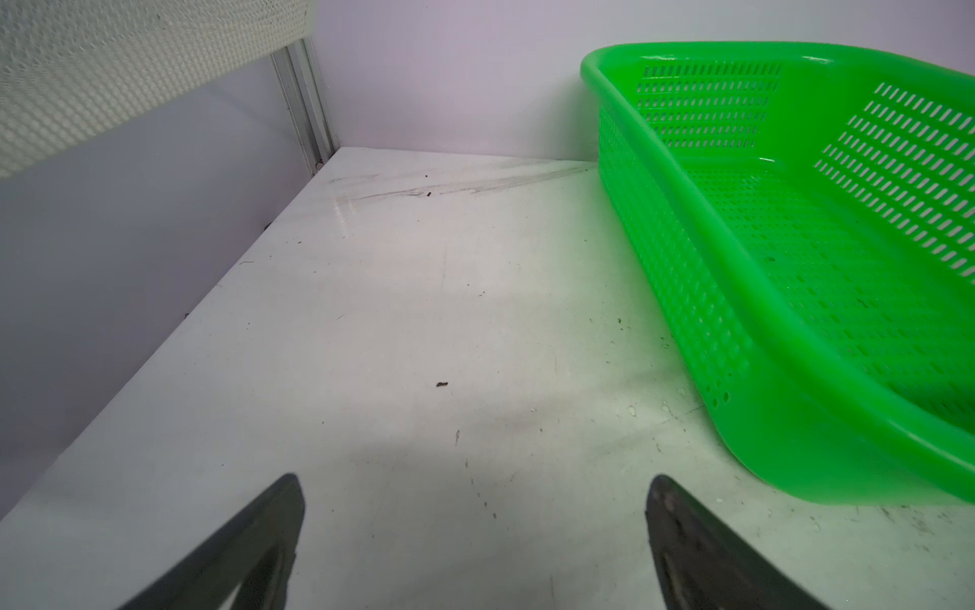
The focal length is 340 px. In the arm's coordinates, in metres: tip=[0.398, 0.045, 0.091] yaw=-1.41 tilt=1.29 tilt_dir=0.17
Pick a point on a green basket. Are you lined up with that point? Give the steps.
Green basket: at (787, 168)
Going straight down, the gripper lands at: (482, 568)
Gap right in the picture ≈ 0.308 m
Gap up in the picture ≈ 0.292 m
Picture right, in the arm's axes = (cos(yaw), sin(yaw)) = (cos(-1.41), sin(-1.41)) = (0.160, -0.987)
Picture up, in the arm's axes = (-sin(yaw), cos(yaw)) = (0.987, 0.160)
Move = gap right * picture right + gap up * picture up = 0.308 * (0.160, -0.987) + 0.292 * (0.987, 0.160) = (0.337, -0.257) m
Goal = tip + move = (0.398, 0.045) + (0.337, -0.257) = (0.735, -0.212) m
Distance to move = sqrt(0.337^2 + (-0.257)^2) = 0.424 m
Lined up (within 0.02 m)? 0.424 >= 0.02, so no
